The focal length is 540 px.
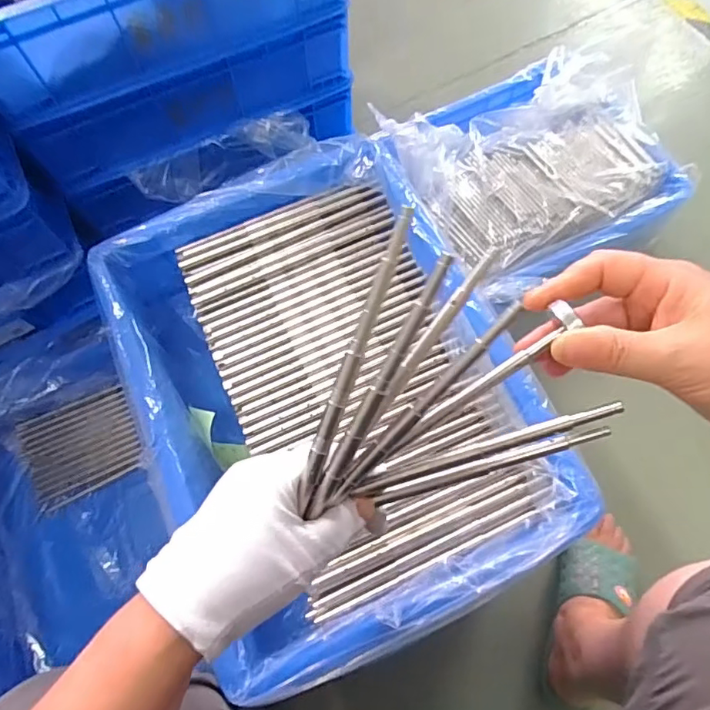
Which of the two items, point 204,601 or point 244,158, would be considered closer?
point 204,601

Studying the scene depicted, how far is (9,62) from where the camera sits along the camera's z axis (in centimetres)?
51.0

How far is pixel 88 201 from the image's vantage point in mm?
700

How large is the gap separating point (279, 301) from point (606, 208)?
480mm

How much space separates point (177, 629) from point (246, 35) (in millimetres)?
592

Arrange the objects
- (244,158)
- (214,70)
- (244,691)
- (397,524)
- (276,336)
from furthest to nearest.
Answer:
(244,158) → (214,70) → (276,336) → (397,524) → (244,691)

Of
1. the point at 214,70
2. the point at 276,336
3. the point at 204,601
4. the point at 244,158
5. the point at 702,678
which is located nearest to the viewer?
the point at 204,601

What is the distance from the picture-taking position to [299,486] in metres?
0.271

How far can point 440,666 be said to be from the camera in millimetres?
640

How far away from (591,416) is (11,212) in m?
0.568

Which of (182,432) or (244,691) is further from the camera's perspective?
(182,432)

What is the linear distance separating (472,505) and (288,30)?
542 mm

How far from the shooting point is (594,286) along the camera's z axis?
261mm

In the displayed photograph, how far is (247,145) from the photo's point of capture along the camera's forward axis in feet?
2.272

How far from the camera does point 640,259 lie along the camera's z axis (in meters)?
0.250

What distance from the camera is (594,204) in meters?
0.723

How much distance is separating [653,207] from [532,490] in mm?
504

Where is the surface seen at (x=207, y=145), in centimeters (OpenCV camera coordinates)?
(-18.6, -26.3, 67.6)

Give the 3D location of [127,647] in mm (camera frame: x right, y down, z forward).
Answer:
(-100, 128, 235)

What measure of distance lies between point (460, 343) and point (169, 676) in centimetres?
33.0

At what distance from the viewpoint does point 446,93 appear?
100.6 centimetres

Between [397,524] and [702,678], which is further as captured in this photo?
[397,524]

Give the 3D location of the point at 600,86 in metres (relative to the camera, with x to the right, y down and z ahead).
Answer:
(0.350, -0.383, 0.765)
